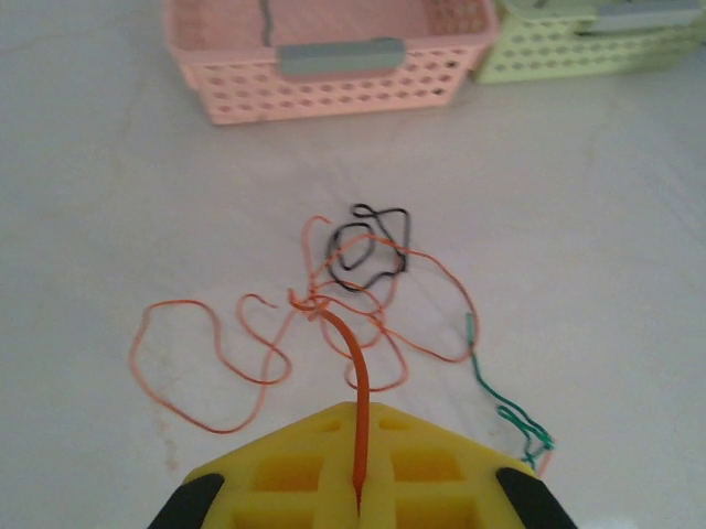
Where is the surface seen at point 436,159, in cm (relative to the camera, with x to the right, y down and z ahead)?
(6.5, -8.3, 34.2)

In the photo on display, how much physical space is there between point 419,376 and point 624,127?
278mm

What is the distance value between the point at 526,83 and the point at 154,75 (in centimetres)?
30.9

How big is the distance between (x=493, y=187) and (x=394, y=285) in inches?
4.50

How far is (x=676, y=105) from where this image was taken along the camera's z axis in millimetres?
377

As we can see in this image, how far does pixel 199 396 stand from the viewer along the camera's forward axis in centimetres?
27.7

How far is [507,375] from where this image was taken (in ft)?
0.976

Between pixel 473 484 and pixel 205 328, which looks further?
pixel 205 328

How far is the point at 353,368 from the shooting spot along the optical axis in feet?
0.950

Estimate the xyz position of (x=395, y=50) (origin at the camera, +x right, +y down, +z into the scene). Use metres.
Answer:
(0.026, -0.132, 0.266)

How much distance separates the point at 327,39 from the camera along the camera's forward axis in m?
0.362

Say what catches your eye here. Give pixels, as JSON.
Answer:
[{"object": "orange cable", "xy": [351, 351]}]

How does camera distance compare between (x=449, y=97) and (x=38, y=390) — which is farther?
(x=449, y=97)

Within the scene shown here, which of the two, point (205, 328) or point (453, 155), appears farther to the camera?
point (453, 155)

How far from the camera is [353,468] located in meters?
0.065

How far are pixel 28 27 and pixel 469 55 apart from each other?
34.8cm

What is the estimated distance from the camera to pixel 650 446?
0.291 meters

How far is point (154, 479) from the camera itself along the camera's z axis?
261 mm
